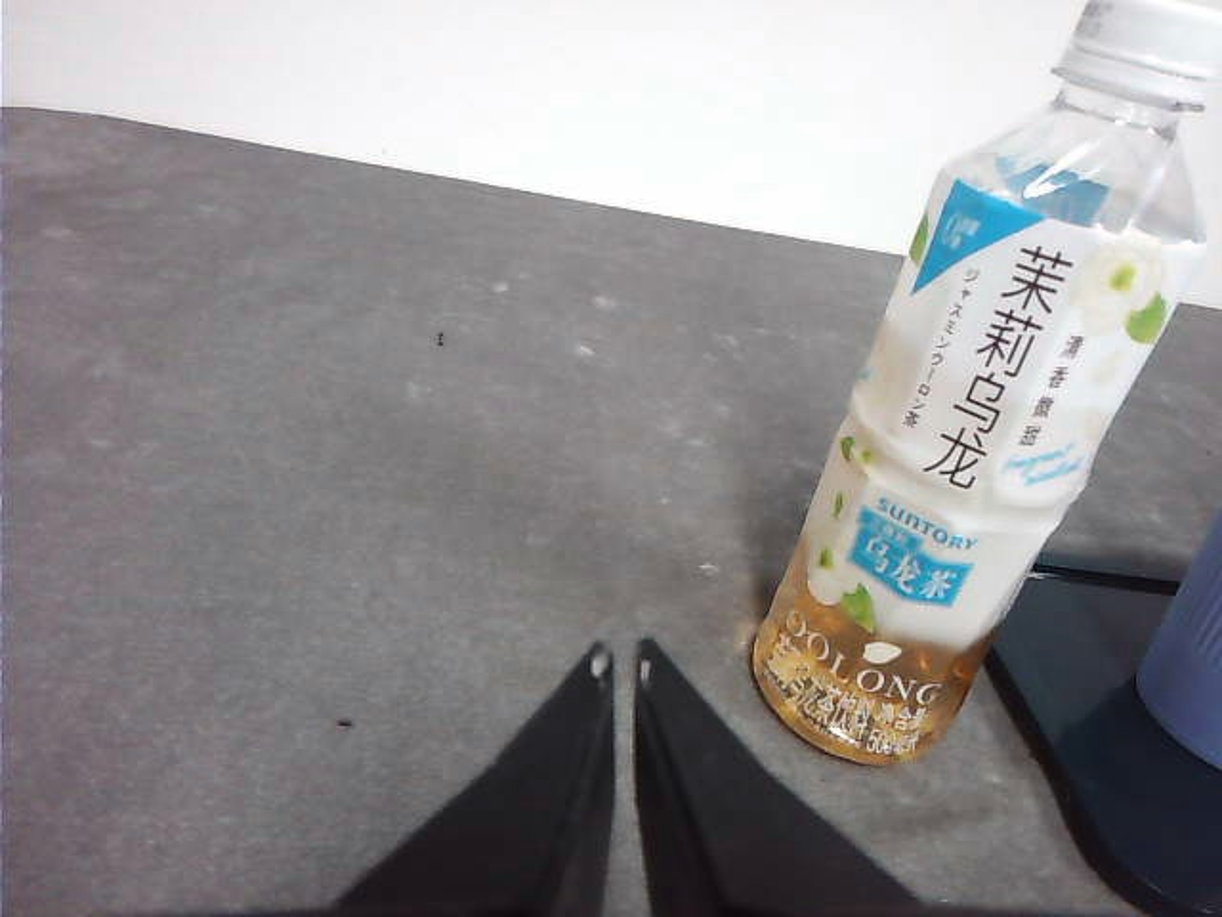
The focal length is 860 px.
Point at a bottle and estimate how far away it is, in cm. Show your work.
Pixel: (1058, 243)
Edge pixels: (887, 309), (1108, 423)
Size in the image = sqrt((1108 - 887)^2 + (423 - 309)^2) = 249 px
True size ≈ 5.7 cm
Depth = focal length * true size / size in the image = 860 * 5.7 / 249 = 19.7 cm
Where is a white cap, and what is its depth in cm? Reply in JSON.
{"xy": [1148, 48], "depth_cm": 17.5}
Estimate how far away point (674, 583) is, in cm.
32.7
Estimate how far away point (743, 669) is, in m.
0.296
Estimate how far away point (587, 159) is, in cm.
68.6
